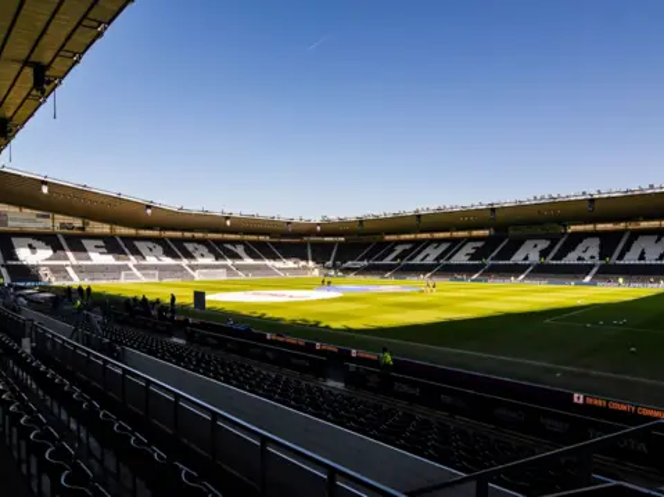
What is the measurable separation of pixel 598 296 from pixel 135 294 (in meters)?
37.0

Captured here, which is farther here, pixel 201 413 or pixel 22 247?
pixel 22 247

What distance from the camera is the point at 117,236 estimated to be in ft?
211

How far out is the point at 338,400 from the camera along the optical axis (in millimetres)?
9673

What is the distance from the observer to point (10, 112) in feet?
54.0

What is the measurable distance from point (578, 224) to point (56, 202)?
60.8m

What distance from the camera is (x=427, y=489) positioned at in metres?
4.29

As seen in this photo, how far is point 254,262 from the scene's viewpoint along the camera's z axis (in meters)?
71.5

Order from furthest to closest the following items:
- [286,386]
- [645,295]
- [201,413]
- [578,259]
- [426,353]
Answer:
[578,259] > [645,295] > [426,353] > [286,386] > [201,413]

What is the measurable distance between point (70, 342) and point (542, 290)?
39.2 m

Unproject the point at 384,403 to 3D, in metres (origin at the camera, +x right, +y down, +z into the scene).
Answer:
(1.34, 3.90, 11.28)

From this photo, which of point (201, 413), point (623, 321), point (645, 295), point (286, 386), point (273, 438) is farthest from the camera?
point (645, 295)

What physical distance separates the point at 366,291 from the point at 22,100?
29.0 m

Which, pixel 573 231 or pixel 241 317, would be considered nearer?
pixel 241 317

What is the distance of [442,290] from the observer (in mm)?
40769

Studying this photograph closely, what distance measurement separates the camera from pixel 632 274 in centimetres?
4468

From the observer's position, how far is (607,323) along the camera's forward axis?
69.0 ft

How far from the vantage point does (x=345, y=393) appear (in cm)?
1195

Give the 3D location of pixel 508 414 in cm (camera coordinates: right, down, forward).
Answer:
(382, 361, 956)

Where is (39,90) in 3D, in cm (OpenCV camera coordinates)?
(-820, -445, 1329)

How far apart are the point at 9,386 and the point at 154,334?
46.5 ft

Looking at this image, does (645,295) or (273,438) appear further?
(645,295)

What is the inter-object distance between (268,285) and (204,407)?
42889 millimetres
